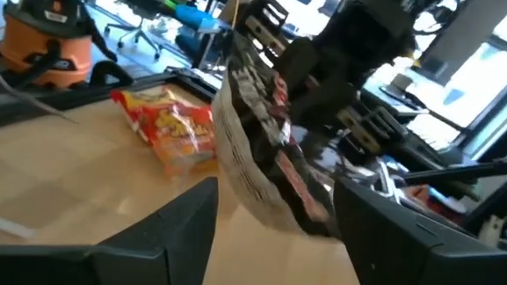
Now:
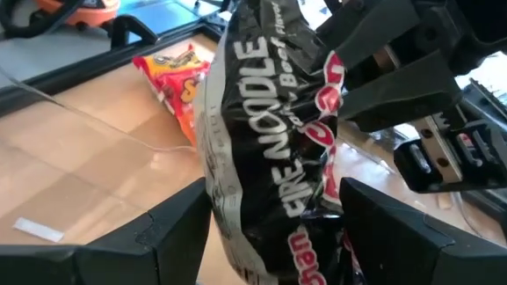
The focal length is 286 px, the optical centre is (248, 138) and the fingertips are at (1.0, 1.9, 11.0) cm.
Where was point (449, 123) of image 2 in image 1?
[361, 115]
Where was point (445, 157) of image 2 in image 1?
[366, 136]
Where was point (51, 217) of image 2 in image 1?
[24, 217]
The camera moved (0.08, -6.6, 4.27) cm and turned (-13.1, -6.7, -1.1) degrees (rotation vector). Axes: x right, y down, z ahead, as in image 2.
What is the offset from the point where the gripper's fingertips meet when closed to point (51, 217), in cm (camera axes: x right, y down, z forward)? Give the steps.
Same point in image 1: (24, 217)
Lens distortion: small
With the camera's turn undone = (24, 217) rotated by (13.1, 6.7, 1.1) degrees = (79, 143)
Parallax in y = 143 - 217 = -74 px
Pixels from centre = 143 - 138 = 5 px
Depth = (focal length · move down - pixels from centre · move ahead) / parallax = (286 · (-6.6) - 5 · 4.27) / (-74) = (-1887.6 - 21.35) / (-74) = -1908.95 / (-74) = 25.8 cm
Right of the camera ≈ -18.1 cm
Down from the camera ≈ 7.3 cm
From the fingertips = (right, down, depth) - fingertips = (-18.1, 7.3, 25.8) - (1.0, 1.9, 11.0) = (-19.1, 5.4, 14.8) cm
Between the fingers? no
